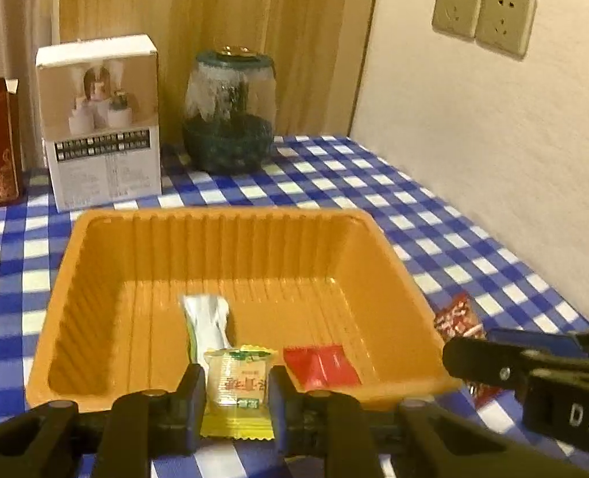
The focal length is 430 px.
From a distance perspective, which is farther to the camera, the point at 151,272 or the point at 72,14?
the point at 72,14

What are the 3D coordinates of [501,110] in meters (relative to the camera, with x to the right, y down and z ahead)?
(0.286, -0.176, 0.518)

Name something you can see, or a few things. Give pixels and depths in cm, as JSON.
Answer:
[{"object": "orange tray", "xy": [89, 309], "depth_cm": 29.5}, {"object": "yellow candy", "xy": [237, 388], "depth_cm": 14.1}, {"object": "loose red wrapper", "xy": [457, 316], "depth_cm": 19.3}]

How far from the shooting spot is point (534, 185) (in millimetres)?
496

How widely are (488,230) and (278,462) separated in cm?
46.0

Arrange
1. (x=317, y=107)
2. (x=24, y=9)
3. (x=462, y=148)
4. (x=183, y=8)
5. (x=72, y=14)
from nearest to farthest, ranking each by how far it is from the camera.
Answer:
1. (x=72, y=14)
2. (x=183, y=8)
3. (x=462, y=148)
4. (x=317, y=107)
5. (x=24, y=9)

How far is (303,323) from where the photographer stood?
0.370 m

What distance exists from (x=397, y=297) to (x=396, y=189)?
0.332m

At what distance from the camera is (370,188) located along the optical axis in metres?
0.622

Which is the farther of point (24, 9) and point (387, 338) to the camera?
point (24, 9)

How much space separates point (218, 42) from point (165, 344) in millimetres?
455

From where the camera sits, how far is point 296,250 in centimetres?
40.6

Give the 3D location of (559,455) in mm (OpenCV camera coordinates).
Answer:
(234, 175, 279)

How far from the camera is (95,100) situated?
407 mm

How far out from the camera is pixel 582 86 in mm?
406

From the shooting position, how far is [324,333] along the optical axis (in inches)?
14.33

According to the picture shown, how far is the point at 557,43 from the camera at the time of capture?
419mm

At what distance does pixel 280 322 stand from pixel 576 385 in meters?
0.283
